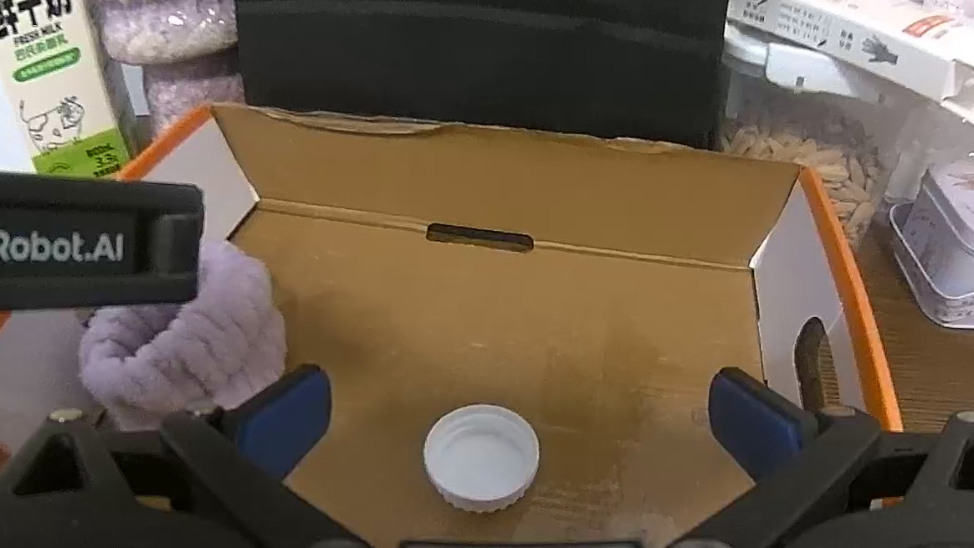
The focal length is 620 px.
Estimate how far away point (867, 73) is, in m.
0.249
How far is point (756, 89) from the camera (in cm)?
28.3
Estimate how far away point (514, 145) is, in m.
0.304
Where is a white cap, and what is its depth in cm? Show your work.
Location: (482, 456)
Opposite edges: (422, 458), (539, 458)
Apparent size = 539 - 422 = 117 px
Real size ≈ 4.2 cm
Depth = focal length * real size / apparent size = 620 * 4.2 / 117 = 22.3 cm
